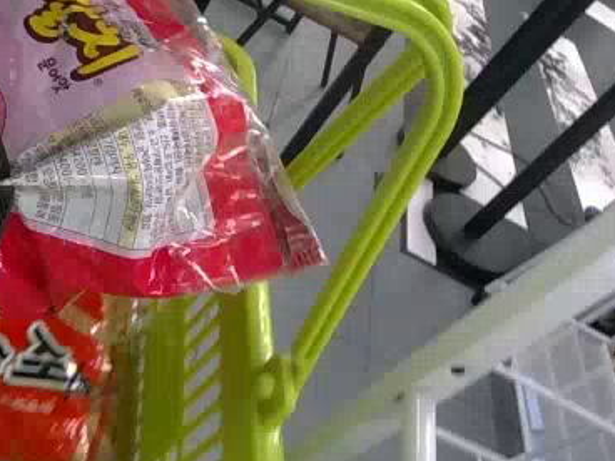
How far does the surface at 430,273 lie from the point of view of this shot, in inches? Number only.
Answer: 76.9
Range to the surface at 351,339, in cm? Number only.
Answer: 165.4
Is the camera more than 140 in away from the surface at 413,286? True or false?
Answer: False.
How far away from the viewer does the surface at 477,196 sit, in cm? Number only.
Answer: 232.3
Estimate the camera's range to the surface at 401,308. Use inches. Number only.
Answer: 71.2
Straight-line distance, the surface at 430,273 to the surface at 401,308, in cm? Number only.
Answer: 19.7
